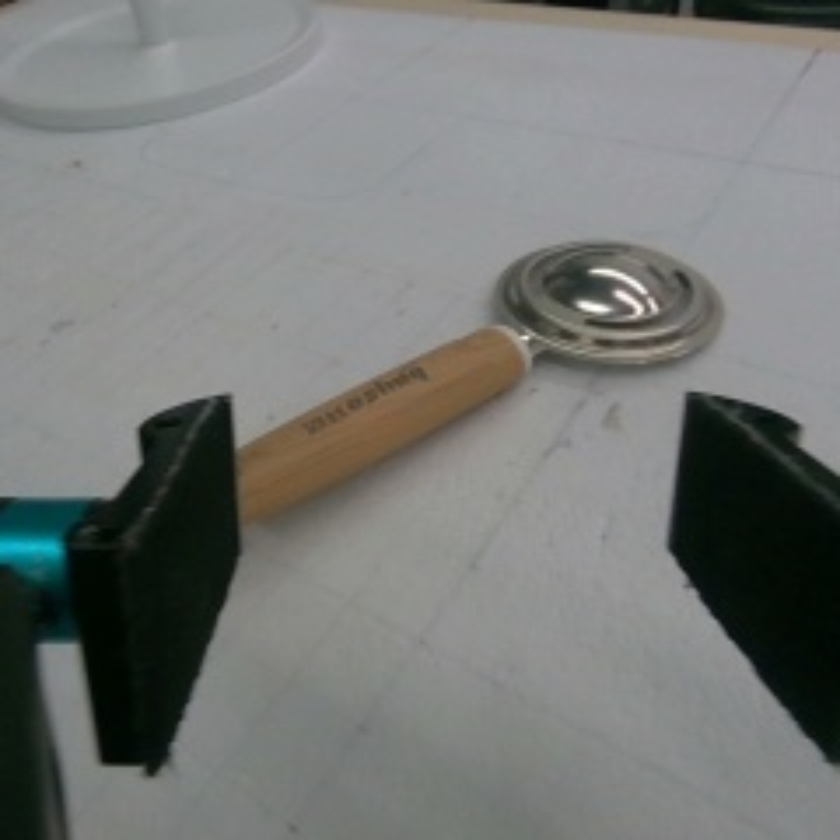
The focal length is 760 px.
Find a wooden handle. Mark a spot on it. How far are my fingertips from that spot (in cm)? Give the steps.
Where the fingertips would meet: at (437, 463), depth ≈ 11.2 cm
Wooden handle: at (386, 411), depth ≈ 20.3 cm
Forward = object depth − fingertip depth = 20.3 − 11.2 = 9.1 cm
Right of the fingertips ≈ -0.6 cm
Down from the fingertips ≈ -0.9 cm
Distance = √(forward² + right² + down²) = √(9.1² + (-0.6)² + (-0.9)²) = 9.2 cm
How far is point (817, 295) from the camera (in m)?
0.25
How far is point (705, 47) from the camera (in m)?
0.40
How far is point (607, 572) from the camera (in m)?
0.18
